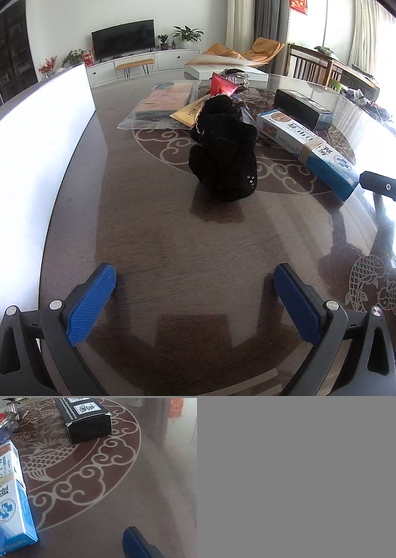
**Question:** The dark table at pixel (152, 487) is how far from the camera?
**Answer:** Roughly 15.2 cm.

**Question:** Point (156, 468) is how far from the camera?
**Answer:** Roughly 16.7 cm.

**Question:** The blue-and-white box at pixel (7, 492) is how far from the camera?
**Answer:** Roughly 12.9 cm.

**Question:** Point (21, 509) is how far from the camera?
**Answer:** Roughly 11.9 cm.

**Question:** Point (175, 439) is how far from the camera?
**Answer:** Roughly 19.7 cm.

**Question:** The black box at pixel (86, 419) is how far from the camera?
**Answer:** Roughly 18.3 cm.

